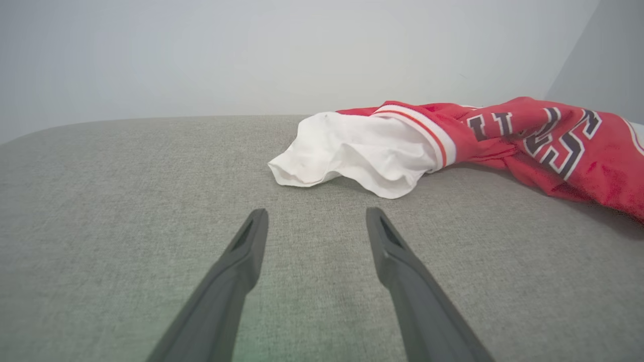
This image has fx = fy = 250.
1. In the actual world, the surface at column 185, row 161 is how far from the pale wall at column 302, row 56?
27.8 cm
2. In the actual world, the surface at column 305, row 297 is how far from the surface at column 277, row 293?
1.6 cm
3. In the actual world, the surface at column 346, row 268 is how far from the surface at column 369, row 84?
39.8 cm
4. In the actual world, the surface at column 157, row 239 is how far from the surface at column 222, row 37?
33.6 cm
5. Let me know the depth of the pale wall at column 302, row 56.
41.2 cm
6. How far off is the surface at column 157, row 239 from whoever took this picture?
15.9 cm
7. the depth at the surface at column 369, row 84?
46.5 cm
